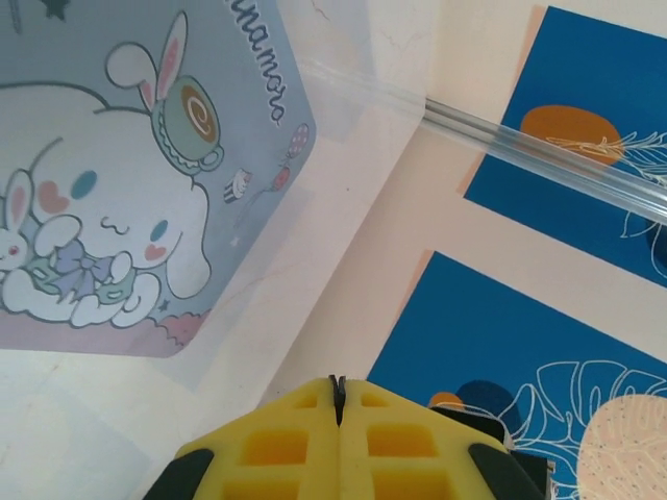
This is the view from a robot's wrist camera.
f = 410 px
Of the pair the spot at (x=643, y=246) and the spot at (x=619, y=115), the one farther out is the spot at (x=643, y=246).
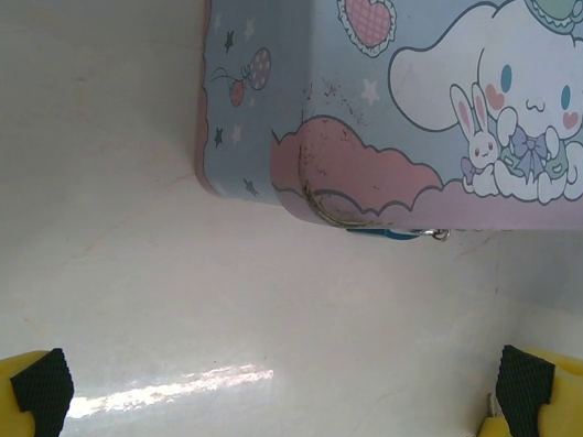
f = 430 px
Of the pair the spot at (x=127, y=321) and the spot at (x=428, y=212), the one farther out is the spot at (x=127, y=321).
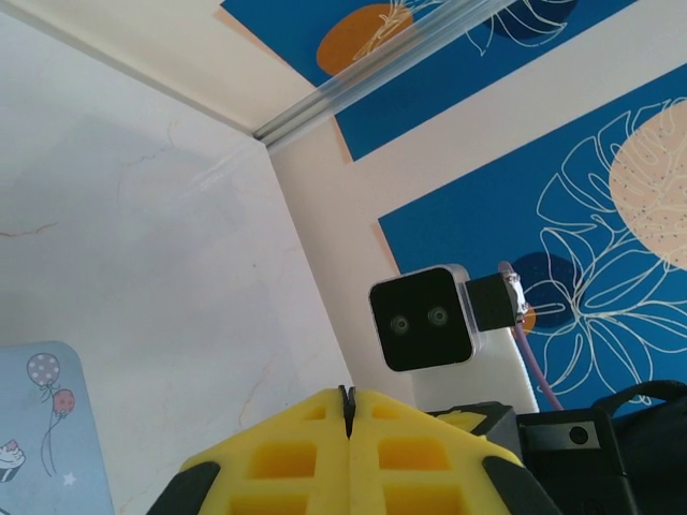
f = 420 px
Of the pair the spot at (x=336, y=122) and the spot at (x=4, y=274), the one farther out is the spot at (x=336, y=122).
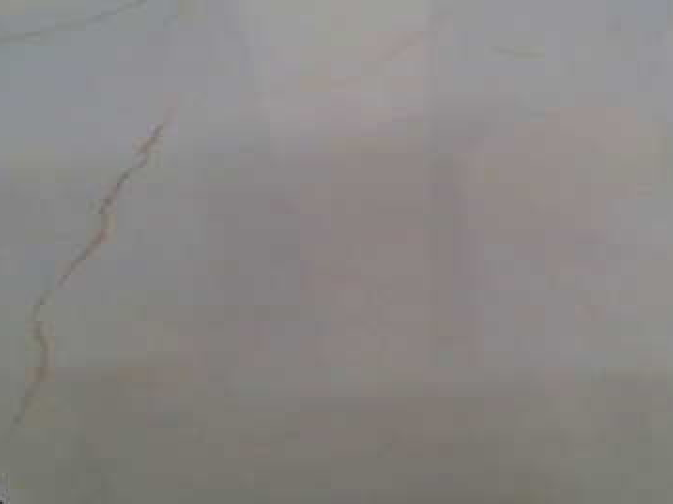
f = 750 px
Of the pair the spot at (x=566, y=54) and the spot at (x=347, y=367), the one farther out is the spot at (x=566, y=54).
